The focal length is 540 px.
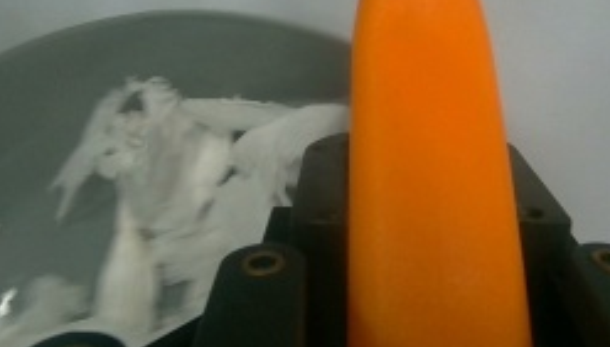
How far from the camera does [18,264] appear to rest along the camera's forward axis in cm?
17.8

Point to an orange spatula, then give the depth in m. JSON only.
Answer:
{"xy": [429, 136], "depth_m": 0.077}

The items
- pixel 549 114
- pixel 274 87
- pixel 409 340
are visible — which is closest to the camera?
pixel 409 340

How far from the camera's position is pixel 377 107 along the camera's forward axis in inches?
3.18

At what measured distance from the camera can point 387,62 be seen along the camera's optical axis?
82mm

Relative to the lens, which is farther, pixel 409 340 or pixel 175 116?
pixel 175 116

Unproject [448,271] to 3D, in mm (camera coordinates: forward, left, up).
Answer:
(70, -19, -13)

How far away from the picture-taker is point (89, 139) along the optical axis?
0.603 ft

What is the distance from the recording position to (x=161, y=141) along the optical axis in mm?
175

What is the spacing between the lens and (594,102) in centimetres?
14.1

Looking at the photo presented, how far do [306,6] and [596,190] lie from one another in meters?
0.112

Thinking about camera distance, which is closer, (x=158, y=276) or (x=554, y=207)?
(x=554, y=207)

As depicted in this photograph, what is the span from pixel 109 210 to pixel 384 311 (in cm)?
12.7

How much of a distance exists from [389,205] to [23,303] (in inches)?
5.57

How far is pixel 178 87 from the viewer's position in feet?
0.594

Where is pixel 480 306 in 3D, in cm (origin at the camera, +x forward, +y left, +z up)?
(6.8, -2.3, -1.7)

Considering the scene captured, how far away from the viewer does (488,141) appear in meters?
0.077
